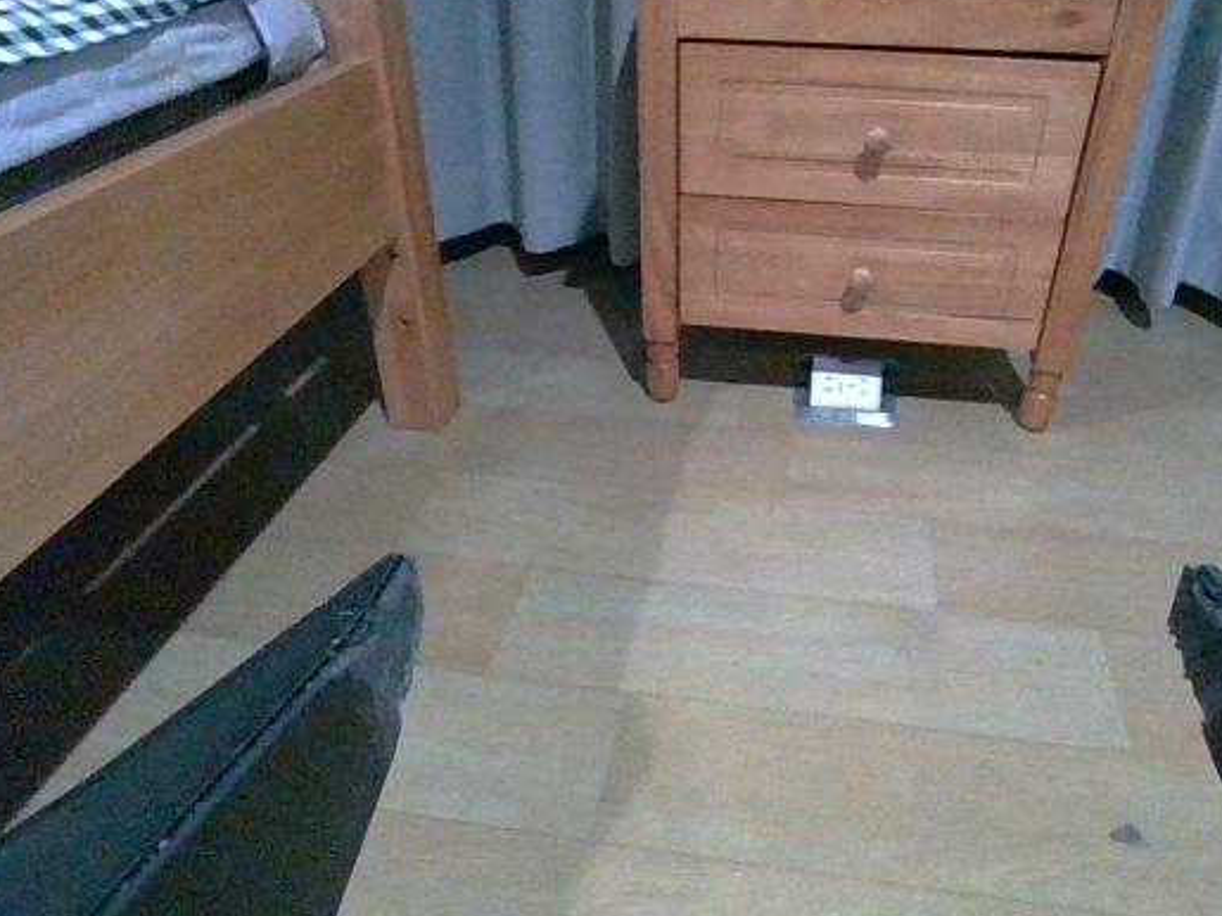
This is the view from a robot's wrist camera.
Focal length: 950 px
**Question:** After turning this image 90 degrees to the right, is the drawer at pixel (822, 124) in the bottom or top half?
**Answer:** bottom

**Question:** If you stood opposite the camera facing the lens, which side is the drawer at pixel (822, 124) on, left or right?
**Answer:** left

